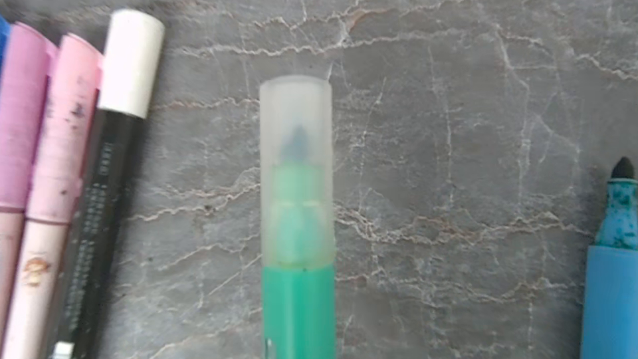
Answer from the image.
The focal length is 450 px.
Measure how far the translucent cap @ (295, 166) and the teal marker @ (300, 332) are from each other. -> About 3.0 centimeters.
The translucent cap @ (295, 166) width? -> About 1.4 centimeters.
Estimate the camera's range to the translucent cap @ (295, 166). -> About 8.8 centimeters.
